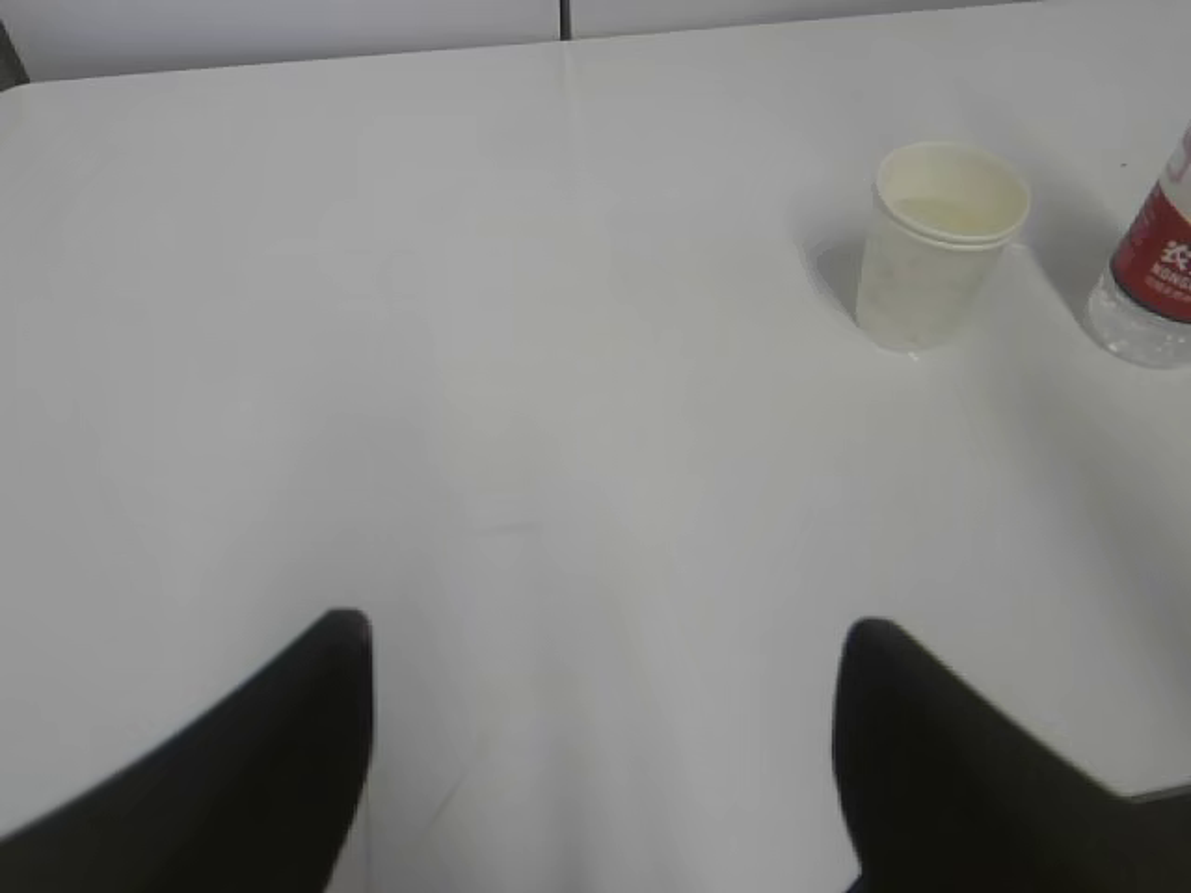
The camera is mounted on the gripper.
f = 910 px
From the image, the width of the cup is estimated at 5 centimetres.
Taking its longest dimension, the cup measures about 9 centimetres.
